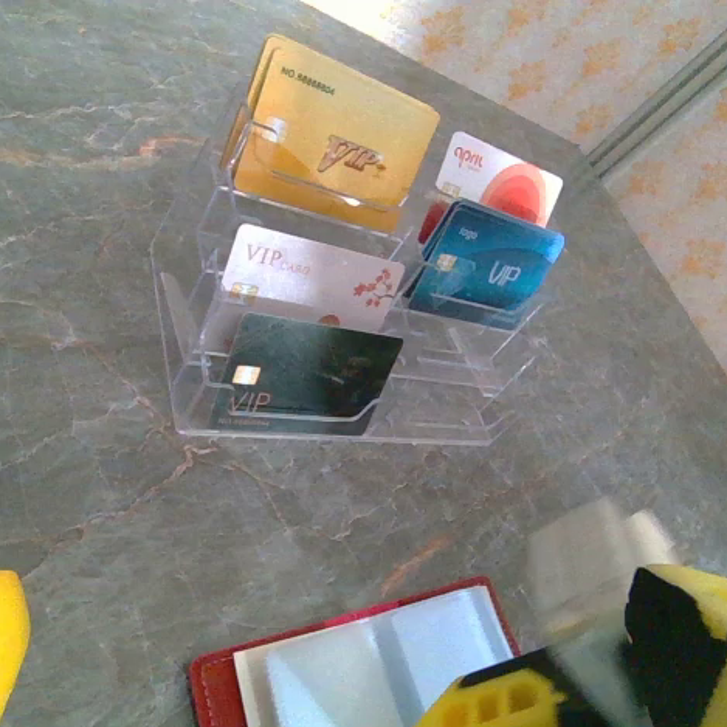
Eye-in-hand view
Question: Distance between end-effector fingertips and the blue card located at (492, 272)?
Answer: The straight-line distance between the gripper tips and the blue card located at (492, 272) is 25.7 cm.

Question: Which is the closer one to the gripper tips, the dark credit card located at (307, 363) or the gold card located at (330, 141)?
Answer: Of the two candidates, the dark credit card located at (307, 363) and the gold card located at (330, 141), the one nearest the TCP is the dark credit card.

Question: Is the separation between the white VIP card located at (307, 278) and the tool tip below 40 cm? True or false?
Answer: true

